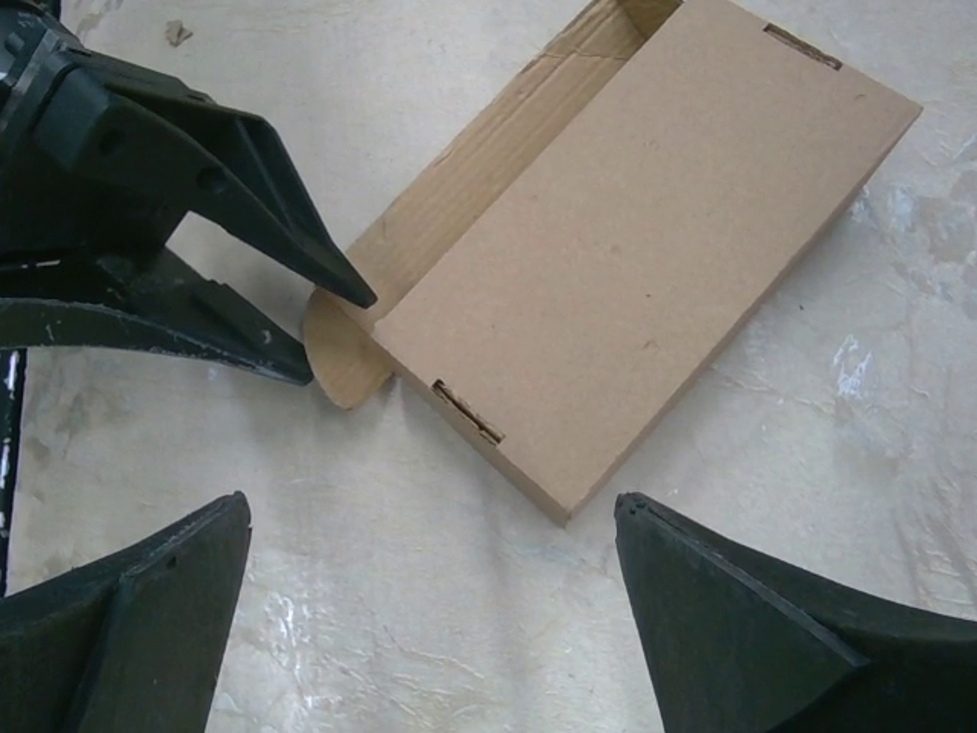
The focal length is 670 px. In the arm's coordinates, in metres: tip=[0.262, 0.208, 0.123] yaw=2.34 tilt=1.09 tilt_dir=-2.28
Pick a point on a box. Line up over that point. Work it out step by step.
Box: pixel (588, 243)
Where the gripper would land: (483, 519)
Gap right in the image ≈ 0.042 m
Gap up in the image ≈ 0.090 m
Image right, in the arm's axes = (cos(yaw), sin(yaw)) = (cos(2.34), sin(2.34)) = (-0.696, 0.718)
Image up, in the arm's axes = (-sin(yaw), cos(yaw)) = (-0.718, -0.696)
Move = gap right * image right + gap up * image up = 0.042 * (-0.696, 0.718) + 0.090 * (-0.718, -0.696) = (-0.094, -0.032) m
Target = tip + move = (0.262, 0.208) + (-0.094, -0.032) = (0.168, 0.176) m
Length of the move = sqrt((-0.094)^2 + (-0.032)^2) = 0.099 m
Lined up to begin with (within 0.02 m)? 0.099 >= 0.02, so no
